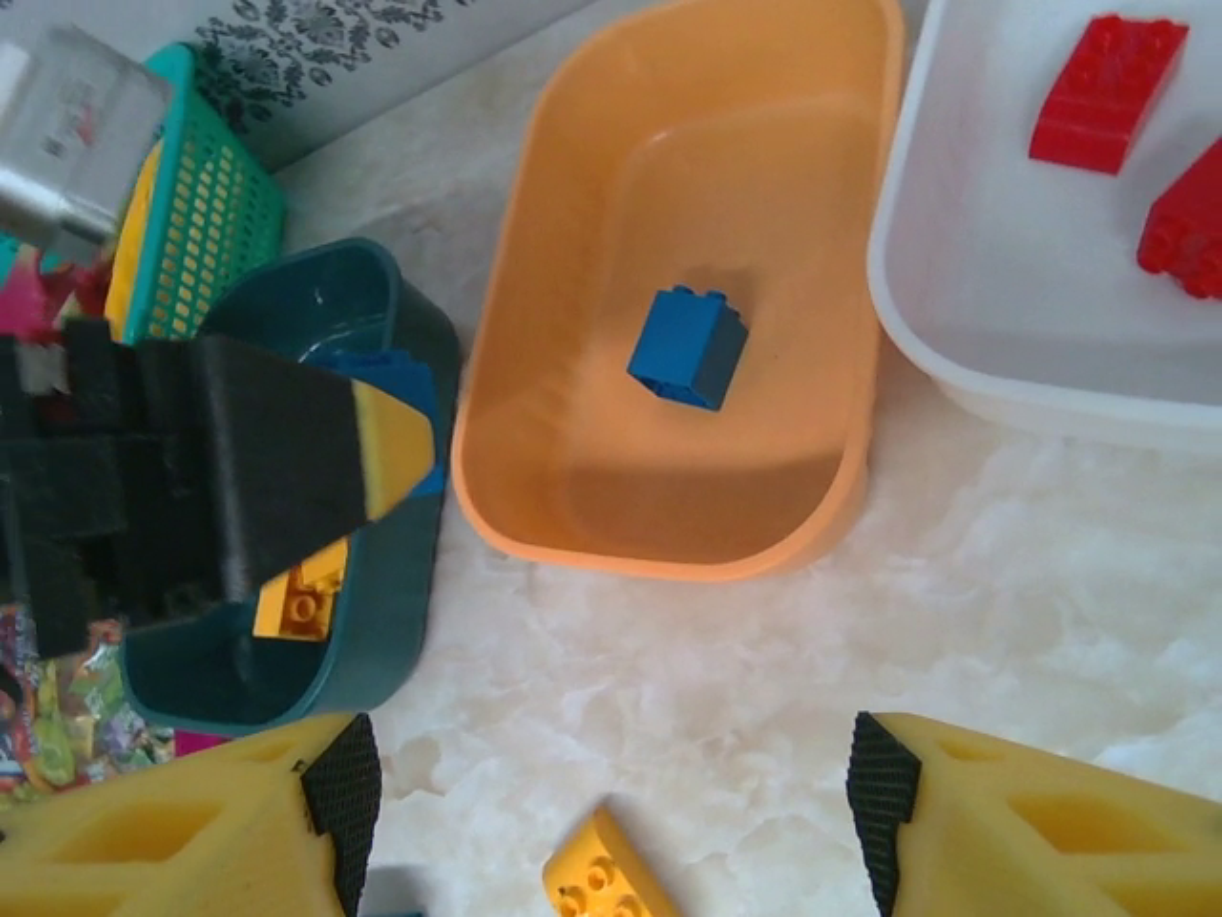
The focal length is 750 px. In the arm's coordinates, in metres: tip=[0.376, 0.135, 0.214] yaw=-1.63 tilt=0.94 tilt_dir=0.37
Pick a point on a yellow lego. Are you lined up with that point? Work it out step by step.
Yellow lego: at (596, 877)
Spot straight below the gripper: (900, 752)
Gap right in the picture ≈ -0.111 m
Gap up in the picture ≈ -0.042 m
Picture right, in the arm's axes = (cos(yaw), sin(yaw)) = (cos(-1.63), sin(-1.63)) = (-0.059, -0.998)
Picture up, in the arm's axes = (-sin(yaw), cos(yaw)) = (0.998, -0.059)
Move = gap right × picture right + gap up × picture up = -0.111 × (-0.059, -0.998) + (-0.042) × (0.998, -0.059) = (-0.035, 0.113) m
Goal = tip + move = (0.376, 0.135) + (-0.035, 0.113) = (0.341, 0.248) m
Length of the move = √((-0.035)² + 0.113²) = 0.118 m
Lined up (within 0.02 m)? 0.118 ≥ 0.02, so no
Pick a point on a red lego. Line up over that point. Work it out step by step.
Red lego: at (1104, 94)
Spot straight below the gripper: (900, 752)
Gap right in the picture ≈ 0.104 m
Gap up in the picture ≈ 0.218 m
Picture right, in the arm's axes = (cos(yaw), sin(yaw)) = (cos(-1.63), sin(-1.63)) = (-0.059, -0.998)
Picture up, in the arm's axes = (-sin(yaw), cos(yaw)) = (0.998, -0.059)
Move = gap right × picture right + gap up × picture up = 0.104 × (-0.059, -0.998) + 0.218 × (0.998, -0.059) = (0.211, -0.117) m
Goal = tip + move = (0.376, 0.135) + (0.211, -0.117) = (0.587, 0.018) m
Length of the move = √(0.211² + (-0.117)²) = 0.241 m
Lined up before the move (within 0.02 m)? 0.241 ≥ 0.02, so no
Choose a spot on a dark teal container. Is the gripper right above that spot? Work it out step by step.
Dark teal container: at (201, 677)
Spot straight below the gripper: (900, 752)
Gap right in the picture ≈ -0.346 m
Gap up in the picture ≈ 0.041 m
Picture right, in the arm's axes = (cos(yaw), sin(yaw)) = (cos(-1.63), sin(-1.63)) = (-0.059, -0.998)
Picture up, in the arm's axes = (-sin(yaw), cos(yaw)) = (0.998, -0.059)
Move = gap right × picture right + gap up × picture up = -0.346 × (-0.059, -0.998) + 0.041 × (0.998, -0.059) = (0.061, 0.343) m
Goal = tip + move = (0.376, 0.135) + (0.061, 0.343) = (0.437, 0.478) m
Length of the move = √(0.061² + 0.343²) = 0.348 m
Lined up (within 0.02 m)? 0.348 ≥ 0.02, so no
